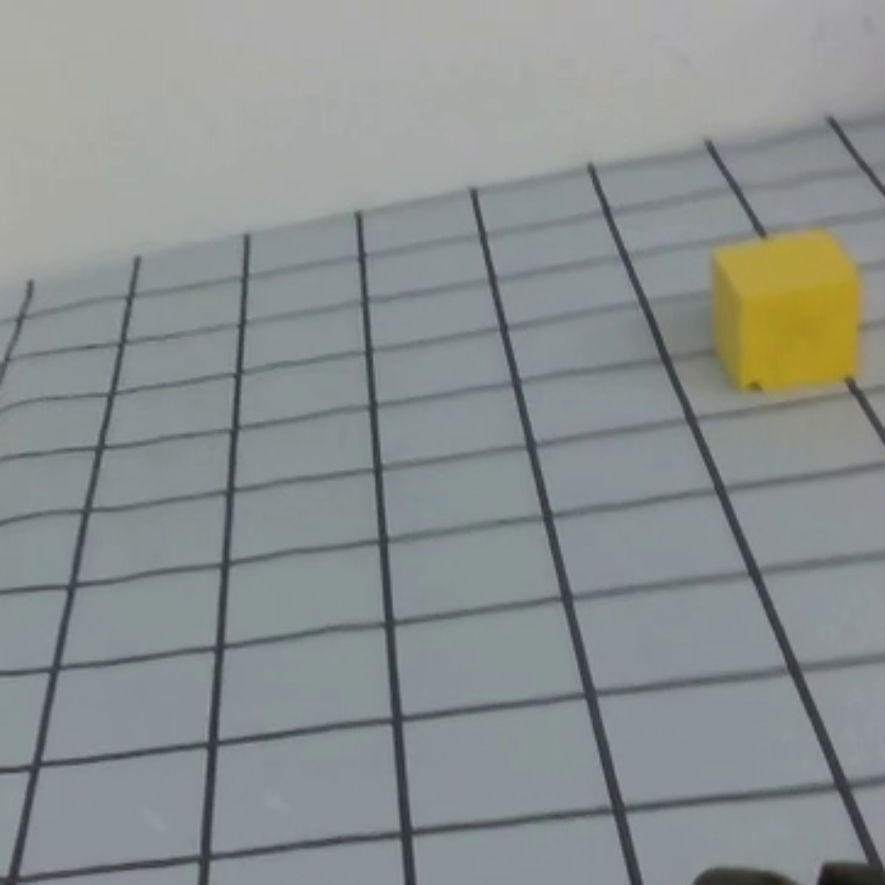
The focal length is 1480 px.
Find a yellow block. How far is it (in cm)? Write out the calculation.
Pixel: (783, 308)
Edge pixels: (781, 234), (793, 390)
Size in pixels = sqrt((793 - 781)^2 + (390 - 234)^2) = 156 px
True size ≈ 4.8 cm
Depth = focal length * true size / size in pixels = 1480 * 4.8 / 156 = 45.5 cm
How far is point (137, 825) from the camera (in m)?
0.360
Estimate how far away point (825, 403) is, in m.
0.446
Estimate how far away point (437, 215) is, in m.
0.612
